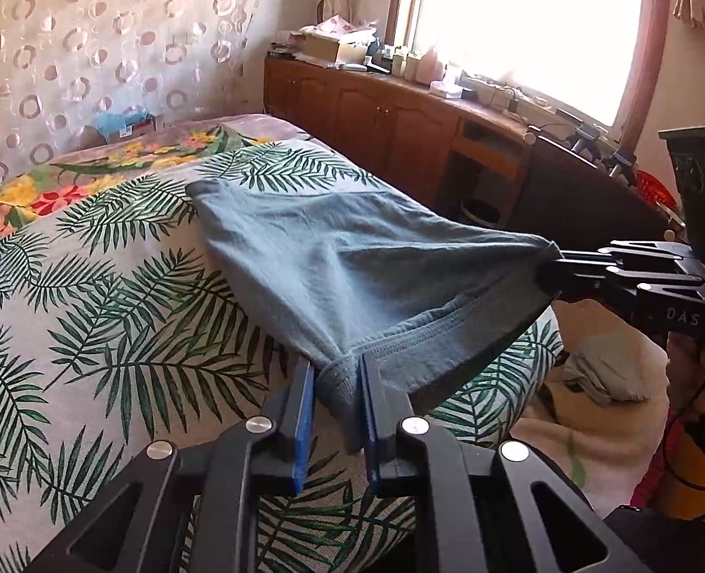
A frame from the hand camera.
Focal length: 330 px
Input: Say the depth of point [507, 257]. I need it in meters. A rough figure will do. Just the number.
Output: 0.17
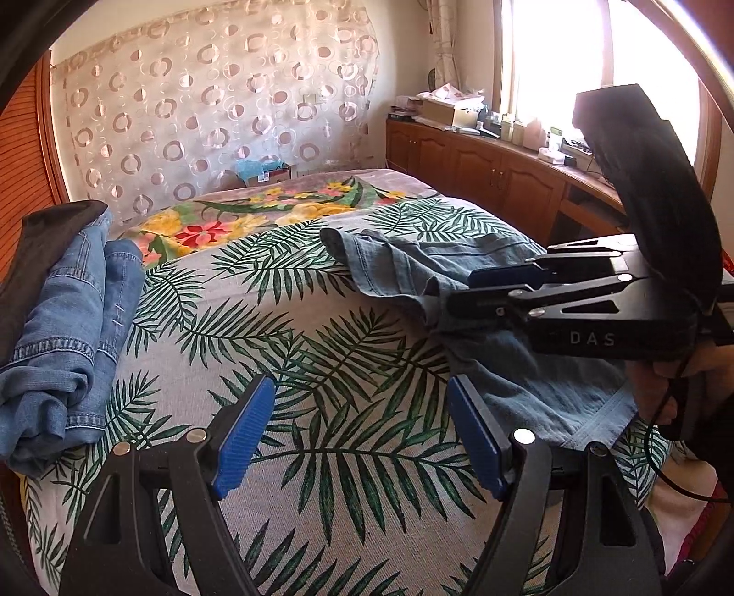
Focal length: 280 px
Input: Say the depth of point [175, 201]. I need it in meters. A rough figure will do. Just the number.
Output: 1.53
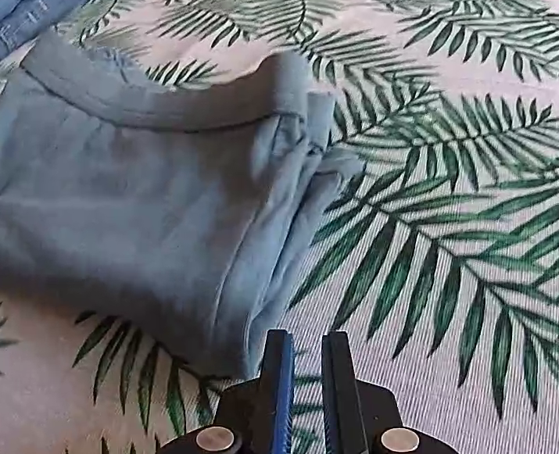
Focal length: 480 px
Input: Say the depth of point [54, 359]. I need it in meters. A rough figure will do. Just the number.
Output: 0.16
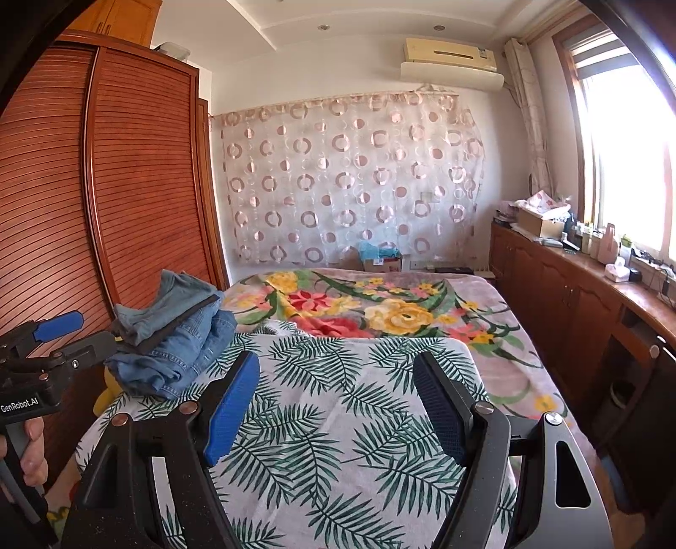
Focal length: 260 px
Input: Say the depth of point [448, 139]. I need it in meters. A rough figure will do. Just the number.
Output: 1.69
